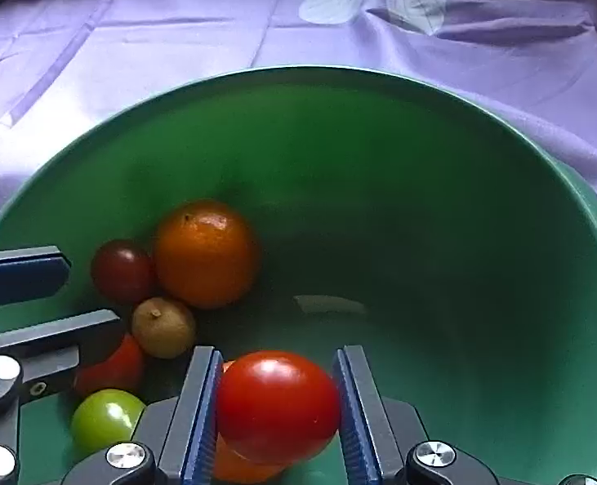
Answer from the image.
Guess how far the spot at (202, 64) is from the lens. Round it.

Close to 33 cm.

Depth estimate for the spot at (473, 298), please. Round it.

Approximately 18 cm.

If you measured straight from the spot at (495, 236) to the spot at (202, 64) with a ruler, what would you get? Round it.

The distance is about 25 cm.

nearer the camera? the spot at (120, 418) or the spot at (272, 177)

I'd say the spot at (120, 418).

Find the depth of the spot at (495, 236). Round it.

Approximately 17 cm.

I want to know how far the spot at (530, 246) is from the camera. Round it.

The depth is 15 cm.

